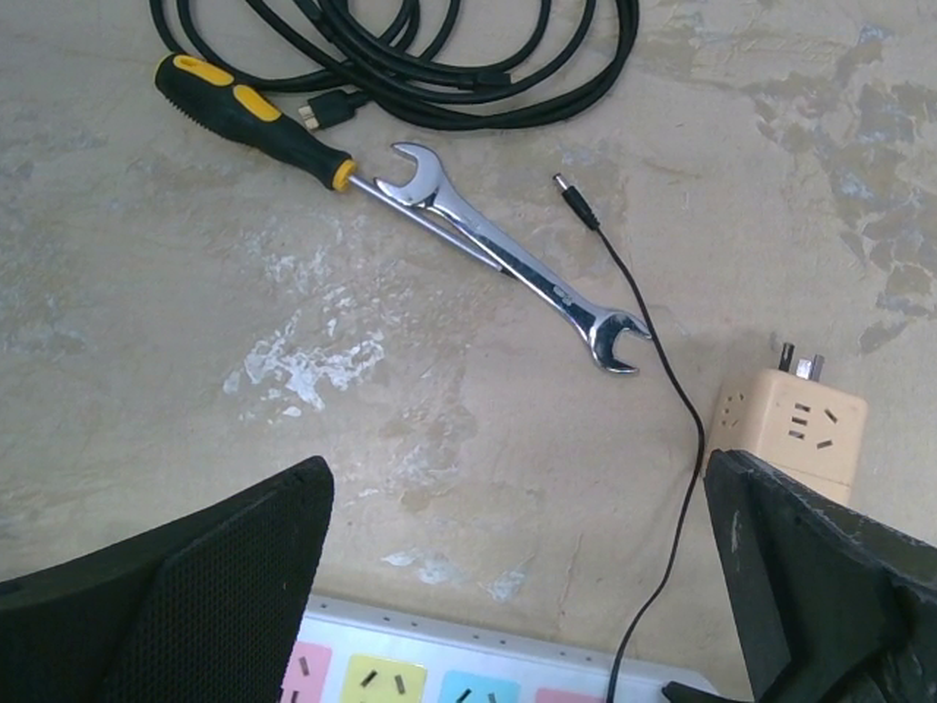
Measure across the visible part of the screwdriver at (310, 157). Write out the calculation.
True span ≈ 19.0 cm
Edge pixels: (158, 65), (502, 272)
Apparent span = sqrt((502 - 158)^2 + (272 - 65)^2) = 401 px
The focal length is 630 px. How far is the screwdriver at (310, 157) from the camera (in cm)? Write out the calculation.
Distance = focal length * true span / apparent span = 630 * 19.0 / 401 = 29.9 cm
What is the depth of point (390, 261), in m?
0.326
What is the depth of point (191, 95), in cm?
29.9
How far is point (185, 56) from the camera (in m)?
0.300
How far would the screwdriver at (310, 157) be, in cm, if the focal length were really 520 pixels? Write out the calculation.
Distance = focal length * true span / apparent span = 520 * 19.0 / 401 = 24.6 cm
